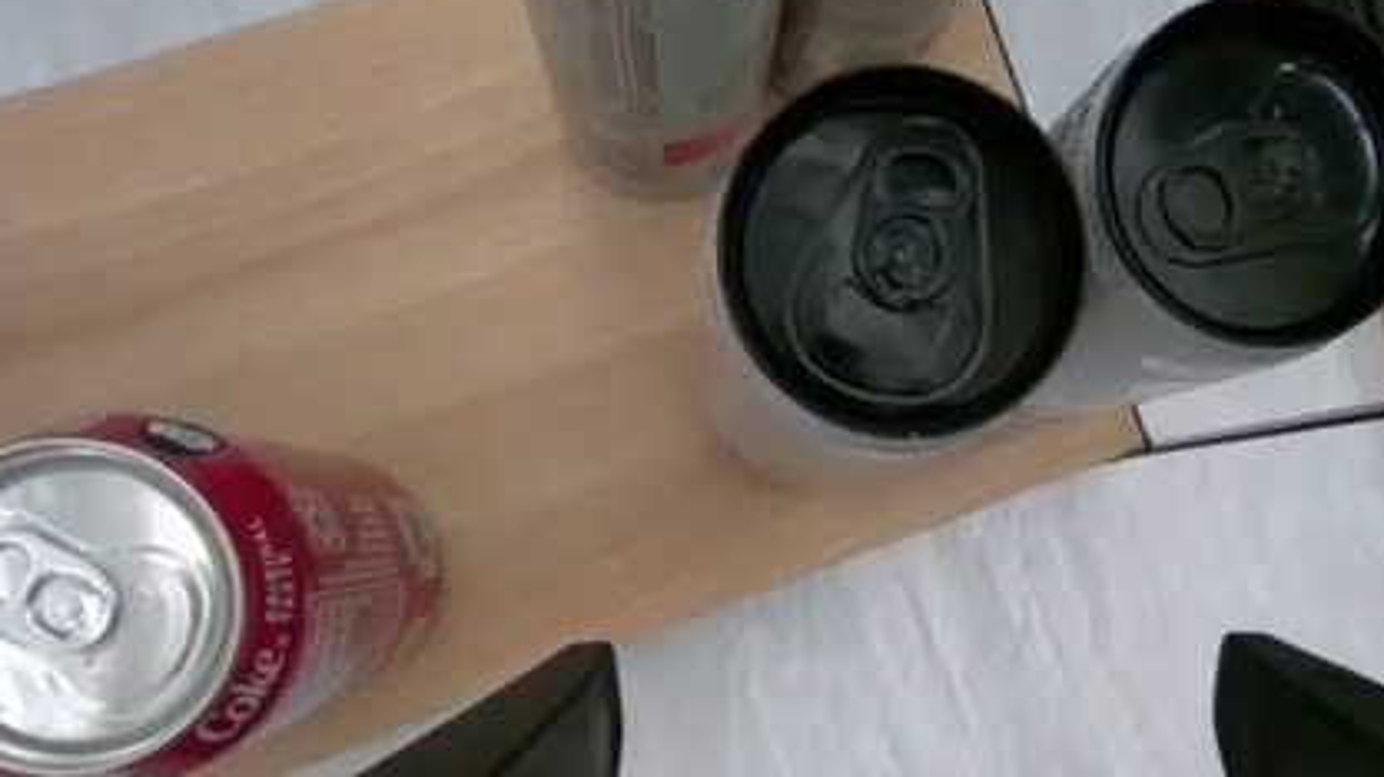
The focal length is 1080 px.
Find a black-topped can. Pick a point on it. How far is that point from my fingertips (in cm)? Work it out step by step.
Where the fingertips would meet: pixel (921, 709), depth ≈ 10.9 cm
Black-topped can: pixel (901, 220), depth ≈ 15.3 cm
Forward = object depth − fingertip depth = 15.3 − 10.9 = 4.4 cm
Right of the fingertips ≈ 0.1 cm
Down from the fingertips ≈ -6.2 cm
Total distance = √(forward² + right² + down²) = √(4.4² + 0.1² + (-6.2)²) = 7.6 cm
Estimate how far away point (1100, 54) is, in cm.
36.8
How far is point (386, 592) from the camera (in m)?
0.237
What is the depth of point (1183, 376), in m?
0.176
